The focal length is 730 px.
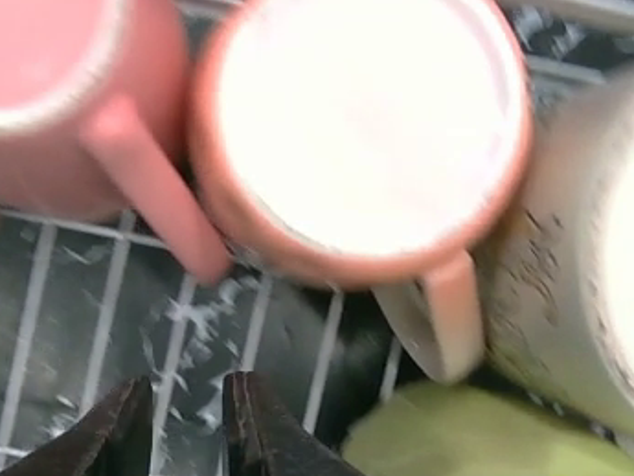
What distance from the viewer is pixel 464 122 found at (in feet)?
0.568

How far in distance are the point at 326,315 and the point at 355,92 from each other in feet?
0.498

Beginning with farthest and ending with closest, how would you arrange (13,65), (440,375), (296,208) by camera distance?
(440,375) > (296,208) > (13,65)

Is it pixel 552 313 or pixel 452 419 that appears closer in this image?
pixel 552 313

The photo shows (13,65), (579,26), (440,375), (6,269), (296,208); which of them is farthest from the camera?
(579,26)

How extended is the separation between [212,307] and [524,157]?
0.157 meters

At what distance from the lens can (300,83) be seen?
0.549 ft

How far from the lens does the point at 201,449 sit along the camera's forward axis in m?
0.295

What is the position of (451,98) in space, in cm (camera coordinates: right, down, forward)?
(3.0, -3.1, 17.3)

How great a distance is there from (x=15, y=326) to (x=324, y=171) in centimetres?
17.9

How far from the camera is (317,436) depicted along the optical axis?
30.3 cm

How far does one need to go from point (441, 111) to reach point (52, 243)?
0.182 meters

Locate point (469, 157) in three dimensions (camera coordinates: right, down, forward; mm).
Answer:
(34, -18, 174)

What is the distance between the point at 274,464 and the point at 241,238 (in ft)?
0.318

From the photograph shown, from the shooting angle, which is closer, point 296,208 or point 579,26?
point 296,208

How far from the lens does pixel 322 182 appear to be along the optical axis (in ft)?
0.553

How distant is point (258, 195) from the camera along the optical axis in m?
0.167

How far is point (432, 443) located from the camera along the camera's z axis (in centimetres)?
23.3

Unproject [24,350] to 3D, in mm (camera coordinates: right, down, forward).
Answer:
(-121, 46, 285)

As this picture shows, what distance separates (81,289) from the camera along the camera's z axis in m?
0.290

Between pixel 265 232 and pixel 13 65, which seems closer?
pixel 13 65

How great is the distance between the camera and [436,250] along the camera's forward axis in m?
0.176

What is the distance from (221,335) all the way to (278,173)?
0.478 ft
